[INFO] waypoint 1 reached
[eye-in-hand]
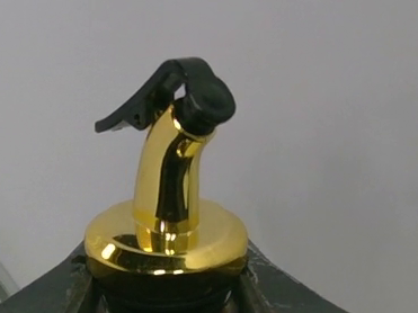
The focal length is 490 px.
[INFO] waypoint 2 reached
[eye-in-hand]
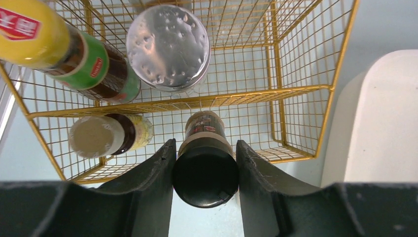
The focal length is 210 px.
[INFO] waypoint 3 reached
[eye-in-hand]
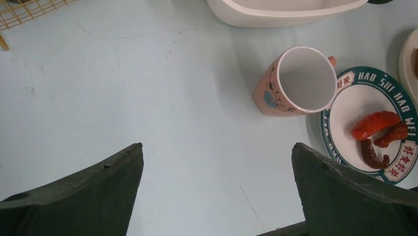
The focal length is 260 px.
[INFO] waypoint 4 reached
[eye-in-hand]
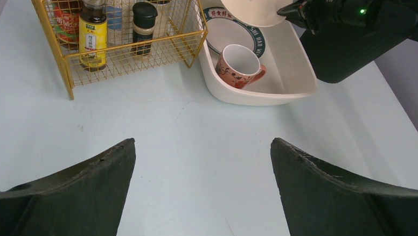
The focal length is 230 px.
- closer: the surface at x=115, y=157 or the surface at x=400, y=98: the surface at x=115, y=157
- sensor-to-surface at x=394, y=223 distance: 0.054 metres
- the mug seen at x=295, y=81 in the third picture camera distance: 0.360 metres
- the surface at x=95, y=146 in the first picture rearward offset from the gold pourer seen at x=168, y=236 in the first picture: 0.190 metres
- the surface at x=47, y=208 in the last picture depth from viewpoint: 0.066 metres
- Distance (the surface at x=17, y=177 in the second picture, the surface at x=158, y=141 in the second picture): 0.218 metres
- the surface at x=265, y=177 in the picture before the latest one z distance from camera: 0.370 metres
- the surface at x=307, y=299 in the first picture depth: 0.089 metres
